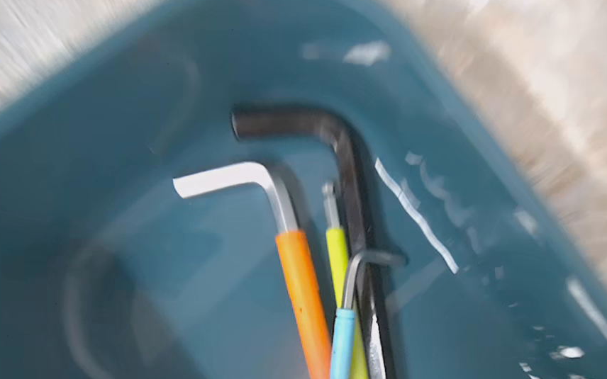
Query: Depth-wise, the surface at (531, 155) or the surface at (547, 305): which comes first?
Result: The surface at (547, 305) is closer.
Query: Looking at this photo, would you say the surface at (595, 138) is nearer to the camera than the surface at (413, 86)? (yes/no)
Result: No
Query: How far is the surface at (549, 182) from me, looking through this camera? Round it.
Result: Its depth is about 20 cm.
Query: Estimate depth: the surface at (526, 340). Round it.
Result: Around 17 cm.
Query: How far does the surface at (131, 134) lie from the point of view of this shot? Round it.
Result: It's 19 cm away.
Query: Between the surface at (549, 182) and the surface at (547, 305), how far is it? Round it.
Result: 7 cm
